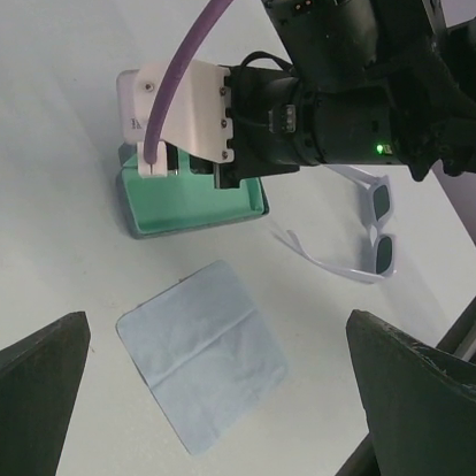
1. Compute the distance along the gripper's forward axis from the finger tips to the grey-blue cloth at column 206, row 353. Give it in centimeters.
11.6cm
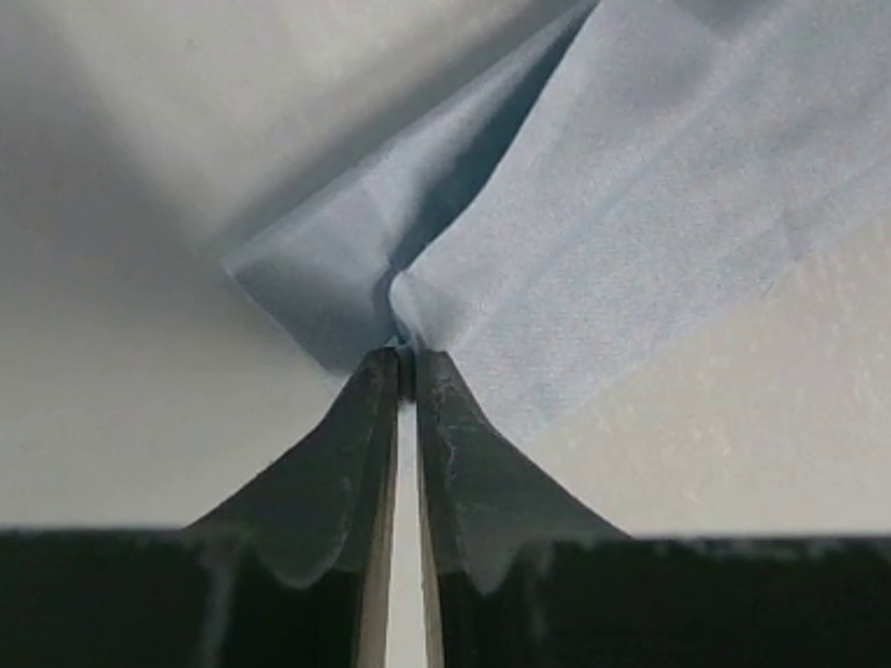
2. Compute the distance along the gripper's forward axis from the finger tips to the grey-blue cloth at column 792, row 57. Give it in centimeters.
4.2cm
